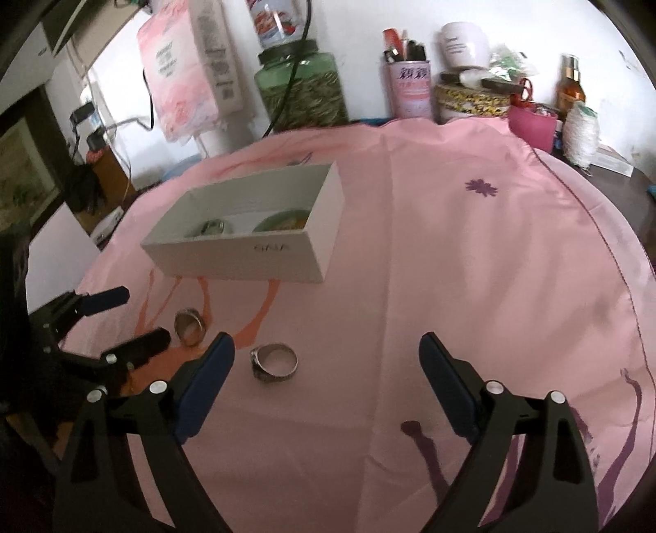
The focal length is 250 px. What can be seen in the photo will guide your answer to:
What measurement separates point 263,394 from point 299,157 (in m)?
0.290

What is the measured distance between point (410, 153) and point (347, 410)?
0.921 feet

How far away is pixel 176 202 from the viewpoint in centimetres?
24.3

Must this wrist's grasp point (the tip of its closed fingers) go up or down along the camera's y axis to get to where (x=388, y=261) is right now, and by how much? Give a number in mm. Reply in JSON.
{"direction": "up", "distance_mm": 41}

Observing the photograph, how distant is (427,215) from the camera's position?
0.647ft

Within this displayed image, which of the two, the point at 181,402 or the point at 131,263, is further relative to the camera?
the point at 131,263

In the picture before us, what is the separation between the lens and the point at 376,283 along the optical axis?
6.48 inches

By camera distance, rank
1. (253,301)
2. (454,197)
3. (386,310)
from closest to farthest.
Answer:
(386,310), (253,301), (454,197)

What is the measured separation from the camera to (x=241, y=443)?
11.1cm

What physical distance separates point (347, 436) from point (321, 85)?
0.354 meters

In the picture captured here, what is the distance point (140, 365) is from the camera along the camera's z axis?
0.118m

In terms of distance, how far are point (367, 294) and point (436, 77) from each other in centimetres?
33.5

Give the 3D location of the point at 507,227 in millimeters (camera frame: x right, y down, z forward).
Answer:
(149, -33, 166)

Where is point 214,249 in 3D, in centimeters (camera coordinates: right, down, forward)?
(-8.4, -1.4, 17.6)

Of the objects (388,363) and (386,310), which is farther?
(386,310)

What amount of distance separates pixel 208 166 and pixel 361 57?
293 millimetres

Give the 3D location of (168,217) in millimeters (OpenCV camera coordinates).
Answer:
(-173, -55, 234)

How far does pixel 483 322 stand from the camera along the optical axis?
0.410ft

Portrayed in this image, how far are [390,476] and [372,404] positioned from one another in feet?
0.133

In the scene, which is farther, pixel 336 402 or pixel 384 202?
pixel 384 202

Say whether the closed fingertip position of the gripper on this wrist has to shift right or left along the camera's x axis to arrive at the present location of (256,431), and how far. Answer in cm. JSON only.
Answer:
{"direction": "left", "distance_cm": 4.0}

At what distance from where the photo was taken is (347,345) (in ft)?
0.461

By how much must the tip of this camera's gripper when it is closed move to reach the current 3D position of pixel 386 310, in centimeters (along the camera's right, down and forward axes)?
(3.6, -1.1, 2.0)

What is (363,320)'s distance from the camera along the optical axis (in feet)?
0.488

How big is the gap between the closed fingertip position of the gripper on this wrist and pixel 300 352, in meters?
0.026

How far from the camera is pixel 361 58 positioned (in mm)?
280

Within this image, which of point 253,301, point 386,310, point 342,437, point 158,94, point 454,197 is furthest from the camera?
point 158,94
